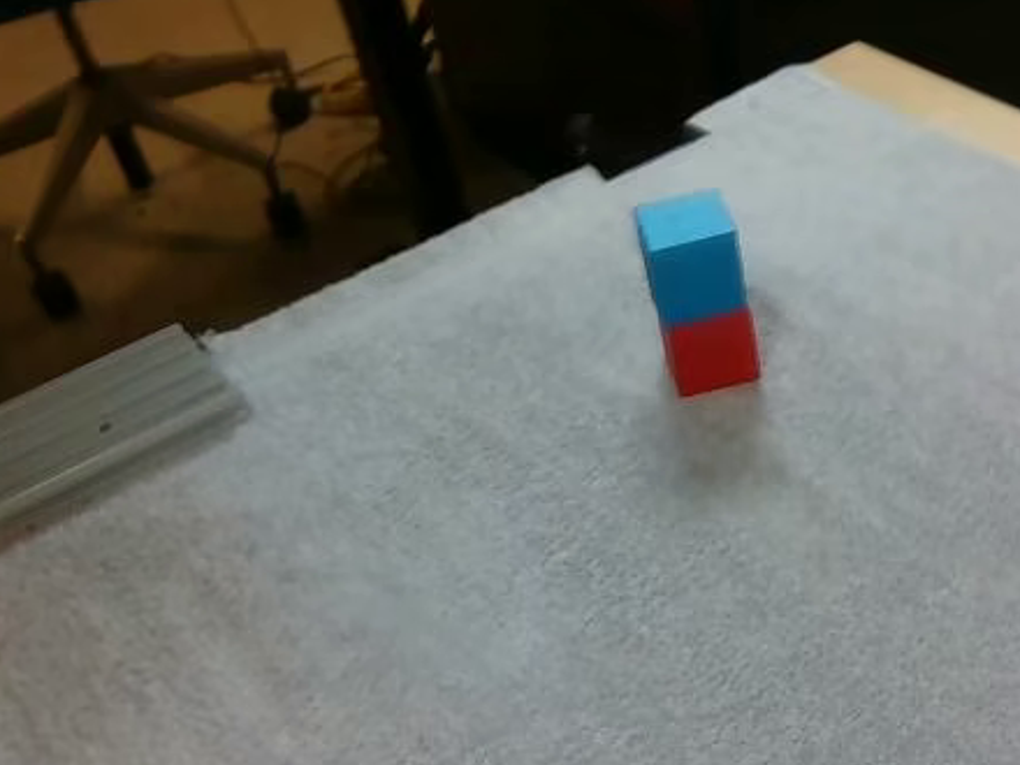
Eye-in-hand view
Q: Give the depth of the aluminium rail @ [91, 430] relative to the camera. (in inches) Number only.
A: 26.3
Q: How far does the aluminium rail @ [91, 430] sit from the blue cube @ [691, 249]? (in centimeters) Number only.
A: 30.0
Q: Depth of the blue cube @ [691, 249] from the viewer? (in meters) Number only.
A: 0.595
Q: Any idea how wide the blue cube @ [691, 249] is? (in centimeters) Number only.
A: 3.9
